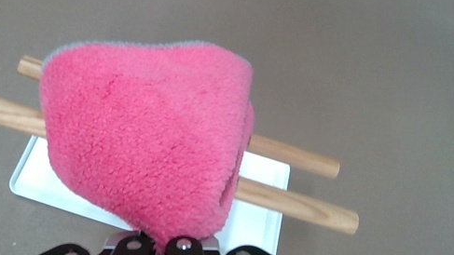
Ranking the towel near (145, 141) and the rods near (299, 201) by depth, the farther comes out as the rods.
The towel near (145, 141) is approximately 3.4 inches in width.
In the real scene, the towel near (145, 141) and the rods near (299, 201) are separated by 4.7 inches, point to point.
